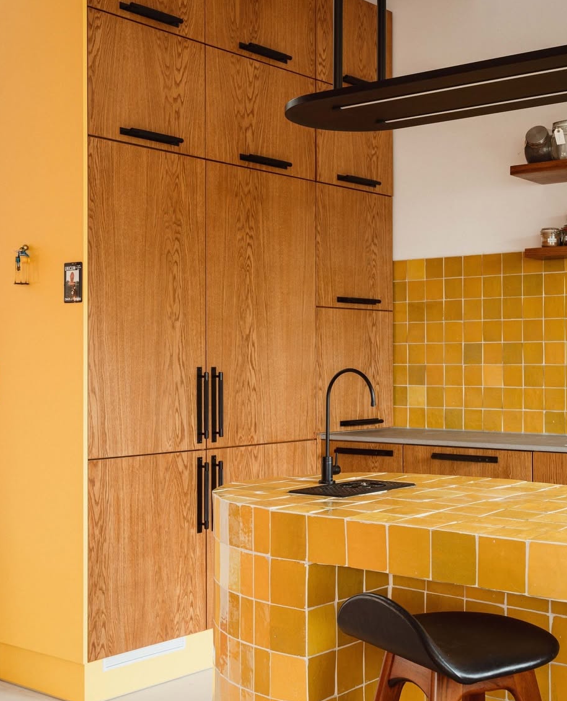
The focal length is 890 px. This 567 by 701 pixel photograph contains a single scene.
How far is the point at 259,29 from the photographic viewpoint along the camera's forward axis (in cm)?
404

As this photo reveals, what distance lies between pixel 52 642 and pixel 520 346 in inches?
99.4

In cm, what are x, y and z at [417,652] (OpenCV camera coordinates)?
(24, 55, 160)

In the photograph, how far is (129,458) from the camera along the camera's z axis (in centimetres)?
337

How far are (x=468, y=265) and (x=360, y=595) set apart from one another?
3056 millimetres

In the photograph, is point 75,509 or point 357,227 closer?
point 75,509

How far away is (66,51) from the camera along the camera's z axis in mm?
3343

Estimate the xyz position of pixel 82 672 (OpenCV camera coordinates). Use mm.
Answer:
(-739, 1180, 3251)

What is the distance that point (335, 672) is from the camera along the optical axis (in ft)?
6.82

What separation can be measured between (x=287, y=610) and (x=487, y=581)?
0.52 metres

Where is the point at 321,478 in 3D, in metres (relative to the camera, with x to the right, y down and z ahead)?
(0.11, 0.37, 2.54)

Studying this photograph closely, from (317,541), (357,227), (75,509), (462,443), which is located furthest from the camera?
(357,227)

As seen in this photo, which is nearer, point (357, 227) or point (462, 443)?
point (462, 443)

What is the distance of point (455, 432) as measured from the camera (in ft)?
14.6

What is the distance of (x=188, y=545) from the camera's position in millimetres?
3562

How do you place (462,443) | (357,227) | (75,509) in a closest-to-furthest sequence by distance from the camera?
(75,509) < (462,443) < (357,227)

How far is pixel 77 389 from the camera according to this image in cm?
325

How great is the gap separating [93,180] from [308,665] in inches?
78.7

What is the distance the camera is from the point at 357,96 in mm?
2526

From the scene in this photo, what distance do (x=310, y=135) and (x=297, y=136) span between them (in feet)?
0.34

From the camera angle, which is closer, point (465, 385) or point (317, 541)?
point (317, 541)

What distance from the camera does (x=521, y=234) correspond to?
14.4 ft

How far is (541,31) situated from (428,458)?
2135mm
